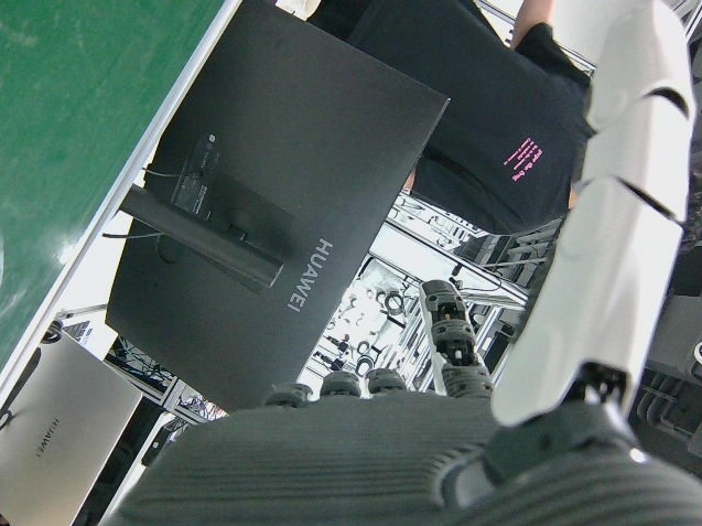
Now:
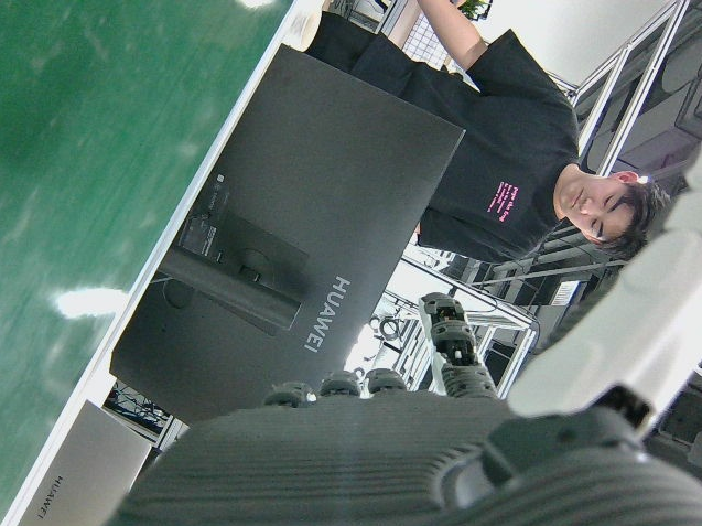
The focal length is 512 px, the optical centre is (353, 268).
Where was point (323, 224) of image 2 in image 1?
[308, 187]
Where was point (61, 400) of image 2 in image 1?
[20, 322]
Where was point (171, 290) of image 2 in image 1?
[163, 245]
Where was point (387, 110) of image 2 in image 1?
[374, 76]
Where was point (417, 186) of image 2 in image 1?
[400, 153]
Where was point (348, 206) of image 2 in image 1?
[333, 170]
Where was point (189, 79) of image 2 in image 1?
[134, 26]
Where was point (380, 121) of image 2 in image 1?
[367, 87]
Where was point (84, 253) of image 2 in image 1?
[32, 182]
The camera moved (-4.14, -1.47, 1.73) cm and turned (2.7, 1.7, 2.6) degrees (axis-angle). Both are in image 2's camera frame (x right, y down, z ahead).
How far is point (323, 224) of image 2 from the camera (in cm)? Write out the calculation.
Same point in image 1: (308, 187)
Lens distortion: small
Corrected for the turn = (308, 187) rotated by (-2.7, -1.7, -2.6) degrees = (290, 214)
Disparity in x = 290 - 323 = -33 px
Pixels from centre = 290 - 353 = -63 px
Depth = (focal length * move right - pixels from centre * move ahead) / disparity = (512 * (-4.14) - (-63) * 1.73) / (-33) = (-2119.68 - (-108.99)) / (-33) = -2010.69 / (-33) = 60.9 cm
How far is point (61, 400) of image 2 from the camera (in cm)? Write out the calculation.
Same point in image 1: (20, 322)
Lens distortion: small
Corrected for the turn = (20, 322) rotated by (-2.7, -1.7, -2.6) degrees = (-1, 364)
Disparity in x = -1 - 61 = -62 px
Pixels from centre = -1 - 353 = -354 px
Depth = (focal length * move right - pixels from centre * move ahead) / disparity = (512 * (-4.14) - (-354) * 1.73) / (-62) = (-2119.68 - (-612.42)) / (-62) = -1507.26 / (-62) = 24.3 cm
